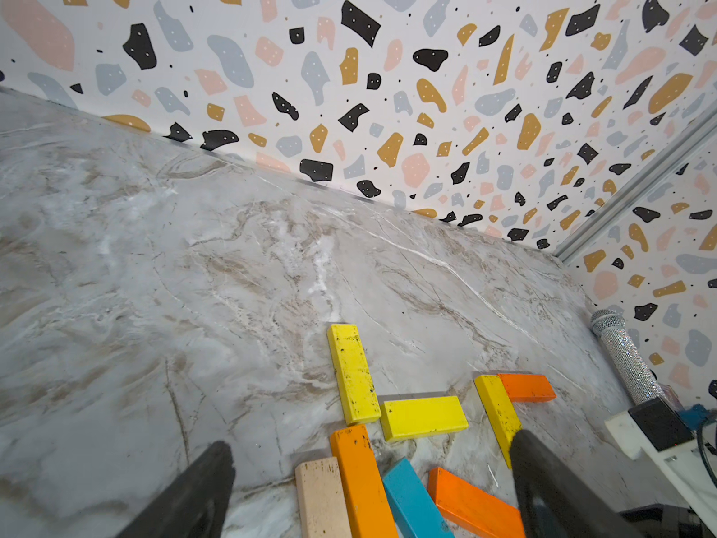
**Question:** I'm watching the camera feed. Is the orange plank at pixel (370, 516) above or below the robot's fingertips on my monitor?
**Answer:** below

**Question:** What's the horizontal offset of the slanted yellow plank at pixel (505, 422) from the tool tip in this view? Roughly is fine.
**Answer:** 15 cm right

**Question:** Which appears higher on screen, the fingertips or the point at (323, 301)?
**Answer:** the point at (323, 301)

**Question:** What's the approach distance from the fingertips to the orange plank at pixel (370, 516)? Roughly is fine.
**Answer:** 6 cm

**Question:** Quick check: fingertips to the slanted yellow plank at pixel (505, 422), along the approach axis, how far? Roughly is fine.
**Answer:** 16 cm

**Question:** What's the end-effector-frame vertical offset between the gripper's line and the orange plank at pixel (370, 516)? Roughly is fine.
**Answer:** 15 cm down

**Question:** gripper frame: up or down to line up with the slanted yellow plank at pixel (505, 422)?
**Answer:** down

